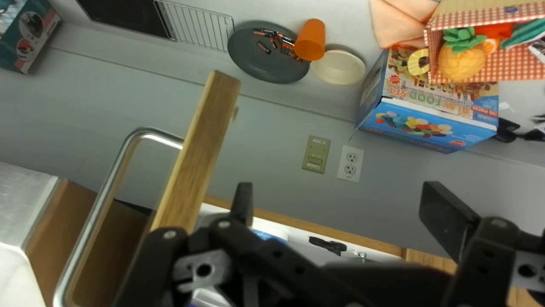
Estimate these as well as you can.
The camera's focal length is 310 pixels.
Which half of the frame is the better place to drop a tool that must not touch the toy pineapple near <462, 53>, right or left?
left
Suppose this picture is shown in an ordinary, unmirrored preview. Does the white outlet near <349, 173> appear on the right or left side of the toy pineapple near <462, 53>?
left
